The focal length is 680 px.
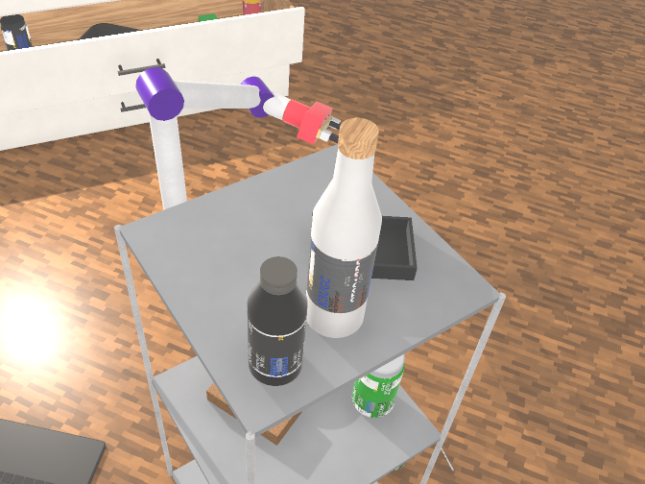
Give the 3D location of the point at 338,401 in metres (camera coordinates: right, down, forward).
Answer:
(0.022, 0.229, 0.969)

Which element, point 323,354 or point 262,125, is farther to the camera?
point 262,125

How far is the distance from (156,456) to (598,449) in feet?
2.722

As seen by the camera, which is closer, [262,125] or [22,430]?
[22,430]

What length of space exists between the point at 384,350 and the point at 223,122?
1.376m

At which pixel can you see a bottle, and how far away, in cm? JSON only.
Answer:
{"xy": [276, 324], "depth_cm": 55.5}

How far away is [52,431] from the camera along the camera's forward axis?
4.036ft

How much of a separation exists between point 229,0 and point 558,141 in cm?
102.6

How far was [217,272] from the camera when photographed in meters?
0.711

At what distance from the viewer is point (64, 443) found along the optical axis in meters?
1.217

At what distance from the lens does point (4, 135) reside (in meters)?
1.729

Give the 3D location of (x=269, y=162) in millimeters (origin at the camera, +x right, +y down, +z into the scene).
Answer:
(-143, -212, 1809)

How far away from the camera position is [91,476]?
3.872ft

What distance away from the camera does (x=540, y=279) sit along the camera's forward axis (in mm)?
1589

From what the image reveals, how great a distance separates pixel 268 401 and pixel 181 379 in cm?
39.9

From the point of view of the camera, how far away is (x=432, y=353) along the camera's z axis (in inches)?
56.07

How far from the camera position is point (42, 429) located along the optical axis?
4.039ft
